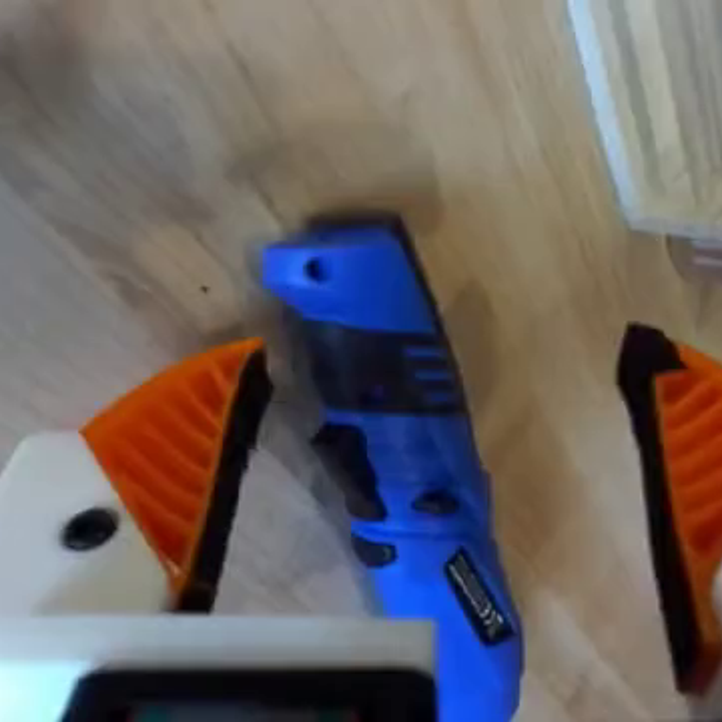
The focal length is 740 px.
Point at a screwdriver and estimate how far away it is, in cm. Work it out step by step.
Position in the image: (384, 462)
Edges: (345, 492), (475, 451)
Size in the image = sqrt((475 - 345)^2 + (492 - 451)^2) = 136 px
Physical size: about 4.4 cm
Distance = focal length * physical size / size in the image = 740 * 4.4 / 136 = 23.9 cm
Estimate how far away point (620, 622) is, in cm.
42.9
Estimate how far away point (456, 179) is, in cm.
27.7
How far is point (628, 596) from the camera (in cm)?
43.1
